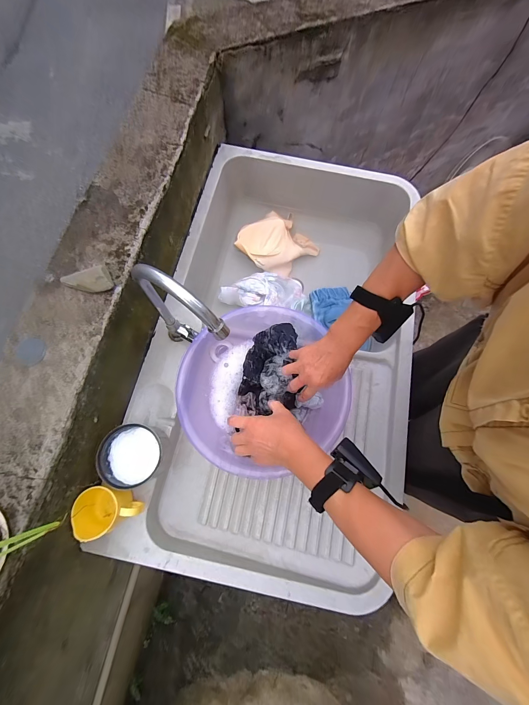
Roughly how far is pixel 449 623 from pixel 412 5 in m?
1.319

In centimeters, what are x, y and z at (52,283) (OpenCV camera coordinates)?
(-35.5, -11.5, 46.8)

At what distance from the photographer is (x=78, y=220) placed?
0.514m

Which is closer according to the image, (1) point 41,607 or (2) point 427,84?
(1) point 41,607

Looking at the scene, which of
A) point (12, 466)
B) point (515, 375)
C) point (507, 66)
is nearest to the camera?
point (515, 375)

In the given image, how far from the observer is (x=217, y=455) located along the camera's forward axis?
485mm

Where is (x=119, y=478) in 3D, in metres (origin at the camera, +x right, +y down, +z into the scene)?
(-0.251, 0.217, 0.483)

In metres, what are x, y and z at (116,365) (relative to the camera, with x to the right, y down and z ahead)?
(-0.267, 0.024, 0.506)

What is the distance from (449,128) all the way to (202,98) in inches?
46.99

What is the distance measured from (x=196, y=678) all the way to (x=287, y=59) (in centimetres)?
193.9

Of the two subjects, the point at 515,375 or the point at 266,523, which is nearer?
the point at 515,375

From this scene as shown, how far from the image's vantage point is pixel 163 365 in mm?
592

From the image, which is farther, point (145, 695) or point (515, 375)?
point (145, 695)

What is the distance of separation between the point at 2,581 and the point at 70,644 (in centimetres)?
32.2

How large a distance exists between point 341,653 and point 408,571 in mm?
1206

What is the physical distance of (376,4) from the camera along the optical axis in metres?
0.747

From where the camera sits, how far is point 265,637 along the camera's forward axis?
1.028 metres

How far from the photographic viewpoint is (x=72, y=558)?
49.2 centimetres

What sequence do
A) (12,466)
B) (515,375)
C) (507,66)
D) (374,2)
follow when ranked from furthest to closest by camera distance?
(507,66), (374,2), (12,466), (515,375)

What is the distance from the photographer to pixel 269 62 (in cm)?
72.1

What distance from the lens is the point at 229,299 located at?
0.799m

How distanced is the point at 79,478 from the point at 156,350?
0.266m

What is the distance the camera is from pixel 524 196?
247 mm
